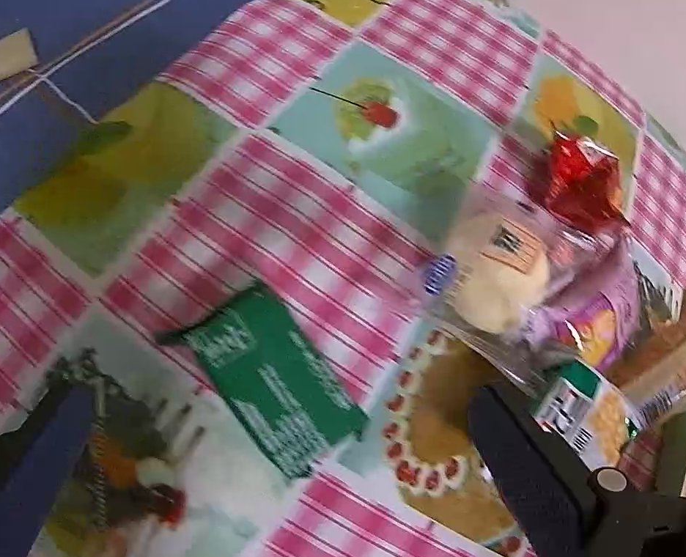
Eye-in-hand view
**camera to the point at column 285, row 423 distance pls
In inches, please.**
That's 6.4 in.

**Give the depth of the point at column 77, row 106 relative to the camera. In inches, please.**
8.4 in.

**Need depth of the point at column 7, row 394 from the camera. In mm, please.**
154 mm from the camera.

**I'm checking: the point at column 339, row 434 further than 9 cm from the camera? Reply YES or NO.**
YES

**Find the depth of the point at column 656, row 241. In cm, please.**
Depth: 30.5 cm.

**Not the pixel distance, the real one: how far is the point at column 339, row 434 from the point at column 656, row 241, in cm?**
Best guess: 30.8 cm.

